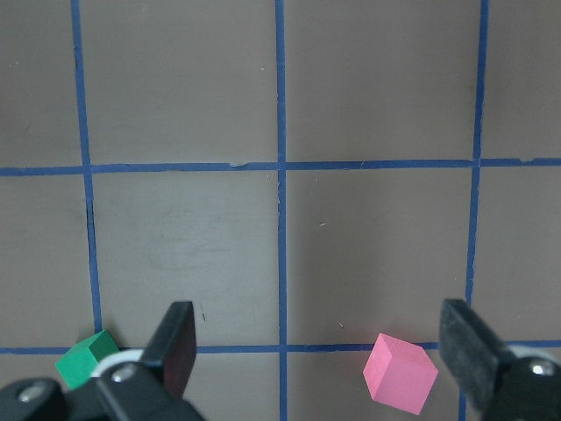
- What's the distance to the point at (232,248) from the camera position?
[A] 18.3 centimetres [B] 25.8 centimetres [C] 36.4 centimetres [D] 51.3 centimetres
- [D]
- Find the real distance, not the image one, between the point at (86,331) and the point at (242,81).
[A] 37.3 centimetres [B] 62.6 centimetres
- [A]
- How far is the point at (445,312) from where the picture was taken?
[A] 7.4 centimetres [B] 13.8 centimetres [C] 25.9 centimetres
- [B]
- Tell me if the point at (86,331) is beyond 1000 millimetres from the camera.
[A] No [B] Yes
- [A]
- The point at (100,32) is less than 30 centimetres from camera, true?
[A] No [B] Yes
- [A]
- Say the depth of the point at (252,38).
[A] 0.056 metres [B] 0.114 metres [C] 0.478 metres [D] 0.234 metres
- [C]
